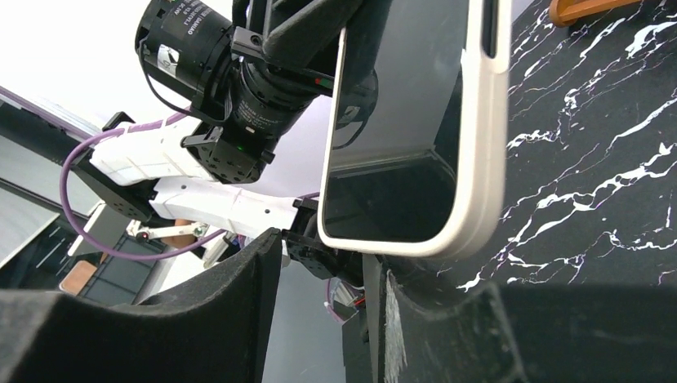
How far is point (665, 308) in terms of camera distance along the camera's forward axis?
32 millimetres

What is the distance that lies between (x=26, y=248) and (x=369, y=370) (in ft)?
10.922

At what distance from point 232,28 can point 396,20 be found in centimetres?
16.8

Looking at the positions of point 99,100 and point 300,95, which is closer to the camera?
point 300,95

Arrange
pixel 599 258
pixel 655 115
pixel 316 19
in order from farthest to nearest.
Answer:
pixel 655 115 > pixel 599 258 > pixel 316 19

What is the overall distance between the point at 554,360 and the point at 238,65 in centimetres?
25.6

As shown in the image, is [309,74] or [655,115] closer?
[309,74]

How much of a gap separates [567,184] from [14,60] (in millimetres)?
856

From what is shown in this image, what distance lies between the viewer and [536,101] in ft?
1.409

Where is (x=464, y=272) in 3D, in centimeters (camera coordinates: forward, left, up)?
(38.0, -13.6, -8.7)

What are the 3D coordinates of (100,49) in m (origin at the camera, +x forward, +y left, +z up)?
(0.605, 0.410, 0.245)

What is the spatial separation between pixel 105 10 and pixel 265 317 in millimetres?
673

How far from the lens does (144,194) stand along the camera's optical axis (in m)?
0.461

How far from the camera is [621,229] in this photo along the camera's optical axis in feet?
0.895

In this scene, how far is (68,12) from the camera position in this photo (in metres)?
0.573

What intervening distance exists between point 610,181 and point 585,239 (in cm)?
5.7

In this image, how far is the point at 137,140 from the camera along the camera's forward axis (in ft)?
1.227

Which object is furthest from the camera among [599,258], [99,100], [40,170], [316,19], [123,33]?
[40,170]

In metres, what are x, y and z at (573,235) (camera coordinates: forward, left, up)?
(0.301, -0.202, -0.038)

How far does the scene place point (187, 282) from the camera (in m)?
0.088

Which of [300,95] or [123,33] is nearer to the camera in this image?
[300,95]

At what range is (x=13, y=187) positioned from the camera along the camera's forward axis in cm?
268.1

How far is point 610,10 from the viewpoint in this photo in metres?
0.409
